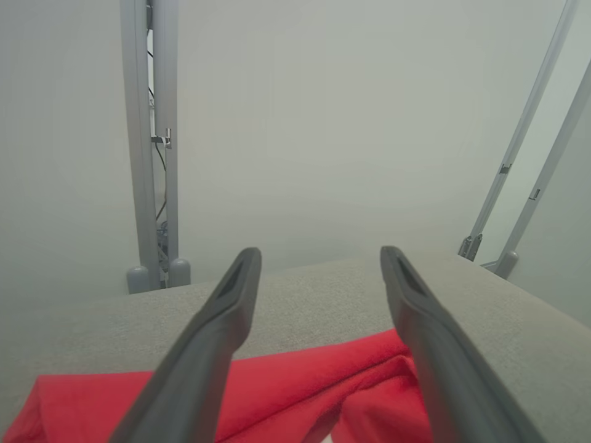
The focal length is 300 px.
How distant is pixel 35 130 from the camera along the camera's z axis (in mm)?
455

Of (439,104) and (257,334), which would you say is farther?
(439,104)

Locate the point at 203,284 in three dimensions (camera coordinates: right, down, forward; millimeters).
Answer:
(-123, 85, 427)

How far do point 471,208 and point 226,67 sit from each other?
89.8 cm

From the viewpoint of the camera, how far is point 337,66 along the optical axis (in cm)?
59.9

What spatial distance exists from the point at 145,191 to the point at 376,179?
20.47 inches

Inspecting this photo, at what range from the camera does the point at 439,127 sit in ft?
2.543

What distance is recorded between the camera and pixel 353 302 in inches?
15.05

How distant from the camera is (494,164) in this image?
3.095 feet

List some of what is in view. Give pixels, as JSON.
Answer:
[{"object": "red garment", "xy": [301, 387]}]

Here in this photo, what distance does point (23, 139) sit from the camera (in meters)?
0.455

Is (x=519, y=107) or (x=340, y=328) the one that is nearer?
(x=340, y=328)

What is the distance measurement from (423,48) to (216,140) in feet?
1.649

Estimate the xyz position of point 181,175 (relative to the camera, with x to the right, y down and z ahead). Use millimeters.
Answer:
(-208, -86, 582)

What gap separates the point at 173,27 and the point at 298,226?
17.93 inches

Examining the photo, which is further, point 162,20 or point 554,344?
point 162,20

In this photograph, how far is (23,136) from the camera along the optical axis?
0.452m

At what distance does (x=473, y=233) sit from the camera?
105.7 centimetres
